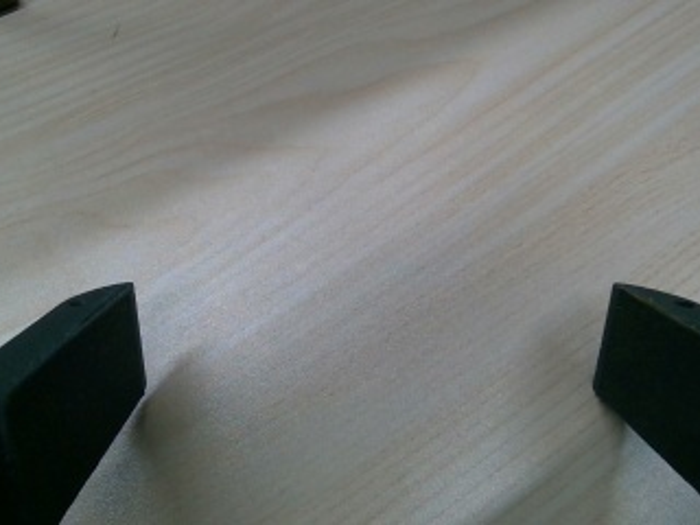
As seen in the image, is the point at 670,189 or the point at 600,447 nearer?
the point at 600,447

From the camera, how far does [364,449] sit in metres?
0.116

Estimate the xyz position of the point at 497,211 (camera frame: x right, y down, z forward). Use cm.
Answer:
(4.5, -1.6, 14.9)

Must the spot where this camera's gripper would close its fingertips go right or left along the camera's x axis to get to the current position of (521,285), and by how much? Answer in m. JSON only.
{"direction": "right", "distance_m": 0.045}

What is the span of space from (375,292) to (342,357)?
0.84 inches

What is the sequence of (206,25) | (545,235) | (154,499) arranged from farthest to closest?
(206,25)
(545,235)
(154,499)

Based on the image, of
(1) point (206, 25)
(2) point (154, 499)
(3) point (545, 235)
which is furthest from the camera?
(1) point (206, 25)

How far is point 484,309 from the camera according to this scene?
13.4 centimetres

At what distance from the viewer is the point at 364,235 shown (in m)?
0.144

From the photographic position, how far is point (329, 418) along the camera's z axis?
0.392 feet

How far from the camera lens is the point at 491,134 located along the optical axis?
164 mm

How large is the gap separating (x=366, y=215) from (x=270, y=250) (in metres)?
0.032

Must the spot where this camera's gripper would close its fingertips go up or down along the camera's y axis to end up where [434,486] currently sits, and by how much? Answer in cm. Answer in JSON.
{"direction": "down", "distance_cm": 4.5}

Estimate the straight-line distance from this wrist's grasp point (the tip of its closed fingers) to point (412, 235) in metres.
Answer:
0.038

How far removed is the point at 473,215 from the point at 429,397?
0.058 metres

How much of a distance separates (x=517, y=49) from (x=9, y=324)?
0.197 metres

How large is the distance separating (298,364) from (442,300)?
0.044 meters

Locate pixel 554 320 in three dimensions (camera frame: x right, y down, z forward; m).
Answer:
(0.055, 0.016, 0.132)

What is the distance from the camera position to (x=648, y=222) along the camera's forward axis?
147 mm

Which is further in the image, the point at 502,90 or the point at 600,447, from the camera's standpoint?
the point at 502,90

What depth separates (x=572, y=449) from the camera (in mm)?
116

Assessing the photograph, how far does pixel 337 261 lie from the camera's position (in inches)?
5.53

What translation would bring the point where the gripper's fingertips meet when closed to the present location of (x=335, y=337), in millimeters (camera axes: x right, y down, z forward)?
(-7, 13, 16)

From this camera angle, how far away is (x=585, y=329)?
13.1 cm

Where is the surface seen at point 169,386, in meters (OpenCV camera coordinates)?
(-0.048, 0.033, 0.122)

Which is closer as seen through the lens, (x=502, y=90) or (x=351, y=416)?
(x=351, y=416)

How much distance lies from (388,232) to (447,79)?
2.77 inches
